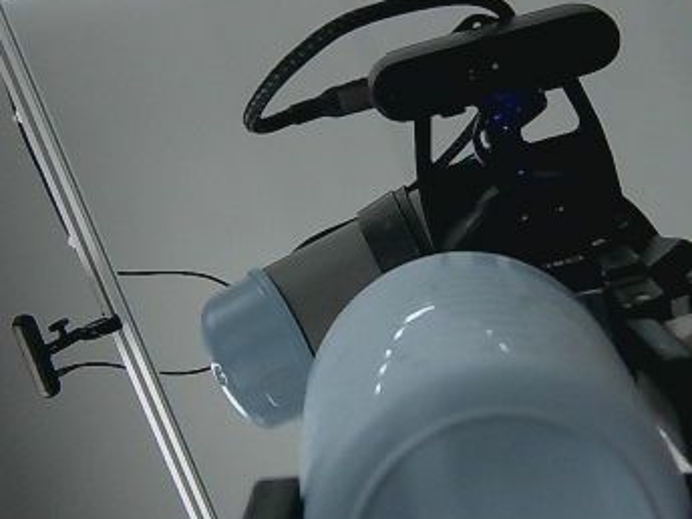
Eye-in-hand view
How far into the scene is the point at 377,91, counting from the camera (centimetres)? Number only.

31

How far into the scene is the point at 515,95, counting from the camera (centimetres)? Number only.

31

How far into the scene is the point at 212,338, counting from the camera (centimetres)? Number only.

45

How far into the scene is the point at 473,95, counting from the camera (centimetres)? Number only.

31

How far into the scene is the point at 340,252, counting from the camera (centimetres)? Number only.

43

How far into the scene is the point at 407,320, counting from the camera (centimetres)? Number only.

16

